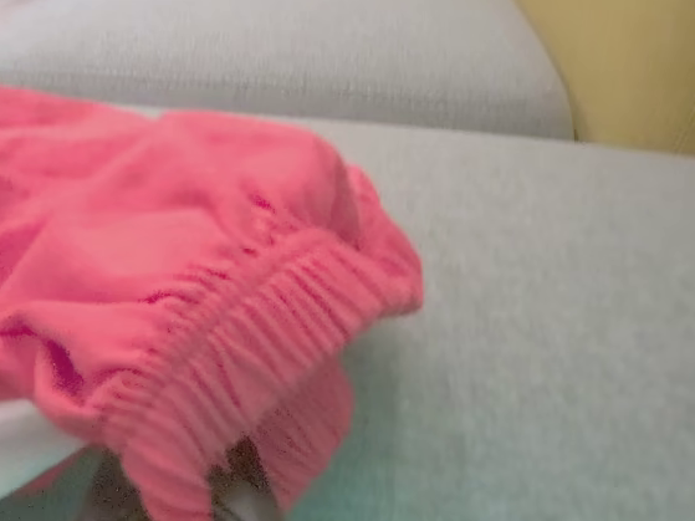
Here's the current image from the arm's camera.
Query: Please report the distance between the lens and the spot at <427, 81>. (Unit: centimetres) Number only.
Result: 53.5
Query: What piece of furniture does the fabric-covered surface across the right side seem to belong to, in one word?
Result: Sofa
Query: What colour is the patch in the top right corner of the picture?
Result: Mustard yellow
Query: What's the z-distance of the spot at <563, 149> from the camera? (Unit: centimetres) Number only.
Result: 34.2
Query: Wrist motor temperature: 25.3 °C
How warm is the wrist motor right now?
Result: 25.3 °C
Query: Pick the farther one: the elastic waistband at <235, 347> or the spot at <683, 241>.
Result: spot at <683, 241>
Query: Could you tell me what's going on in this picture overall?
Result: A bright pink piece of clothing with a gathered elastic edge fills the left side of the view, in front of a light grey upholstered seat. Something smooth and white pokes in at the lower left, and a yellow surface shows in the top right corner. The picture is a little blurry.
